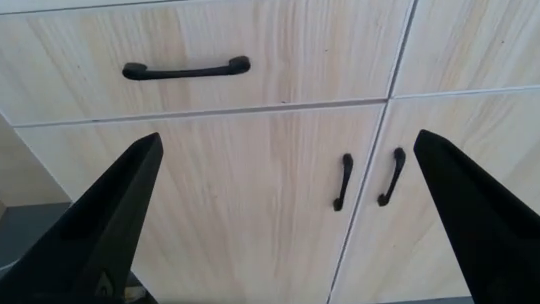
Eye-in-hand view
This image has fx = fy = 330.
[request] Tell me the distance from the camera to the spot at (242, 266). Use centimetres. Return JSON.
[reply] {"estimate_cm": 81.1}
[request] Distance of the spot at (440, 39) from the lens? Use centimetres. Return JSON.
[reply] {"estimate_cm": 39.6}
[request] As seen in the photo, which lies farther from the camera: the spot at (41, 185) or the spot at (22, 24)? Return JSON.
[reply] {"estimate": "spot at (41, 185)"}
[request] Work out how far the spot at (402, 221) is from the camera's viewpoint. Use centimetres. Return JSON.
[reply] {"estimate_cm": 73.6}
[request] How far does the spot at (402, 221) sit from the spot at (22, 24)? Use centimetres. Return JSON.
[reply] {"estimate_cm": 73.8}
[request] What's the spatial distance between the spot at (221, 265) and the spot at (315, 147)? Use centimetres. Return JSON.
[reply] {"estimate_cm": 44.7}
